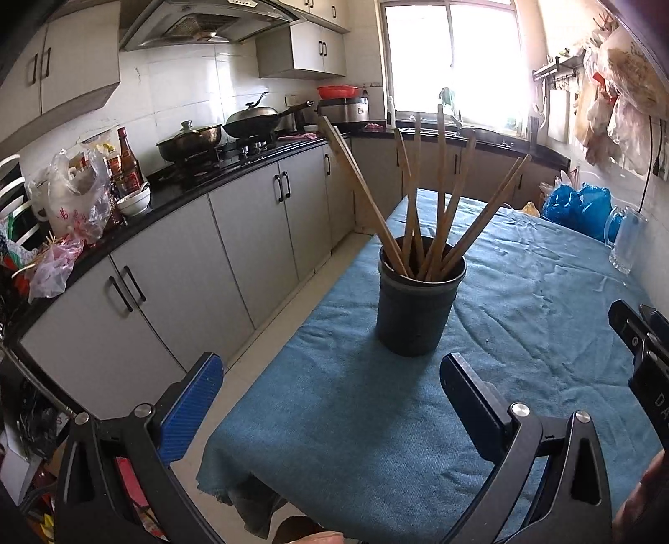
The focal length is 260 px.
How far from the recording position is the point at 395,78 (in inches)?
63.79

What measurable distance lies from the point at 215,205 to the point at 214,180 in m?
0.086

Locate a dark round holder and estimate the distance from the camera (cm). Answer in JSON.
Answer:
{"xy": [416, 309], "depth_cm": 21.1}

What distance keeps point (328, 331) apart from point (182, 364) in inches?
32.09

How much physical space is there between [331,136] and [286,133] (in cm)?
174.1

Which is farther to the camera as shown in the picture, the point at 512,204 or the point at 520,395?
the point at 512,204

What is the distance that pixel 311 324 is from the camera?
0.295 metres

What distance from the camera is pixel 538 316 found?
10.62 inches

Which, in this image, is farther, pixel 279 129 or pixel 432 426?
pixel 279 129

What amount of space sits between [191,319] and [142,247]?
1.092 feet

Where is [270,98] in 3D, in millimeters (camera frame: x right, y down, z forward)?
(-442, -1296, 1472)

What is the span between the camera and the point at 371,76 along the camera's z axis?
160.6 cm

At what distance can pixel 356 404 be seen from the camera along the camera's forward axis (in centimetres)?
21.3

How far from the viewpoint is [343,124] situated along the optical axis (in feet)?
4.830

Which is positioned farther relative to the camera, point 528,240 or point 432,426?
point 528,240

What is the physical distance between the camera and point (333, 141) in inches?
5.80

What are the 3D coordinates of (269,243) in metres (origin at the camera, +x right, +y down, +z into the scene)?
(-0.286, -0.164, 1.128)

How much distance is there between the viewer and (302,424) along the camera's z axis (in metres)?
0.199
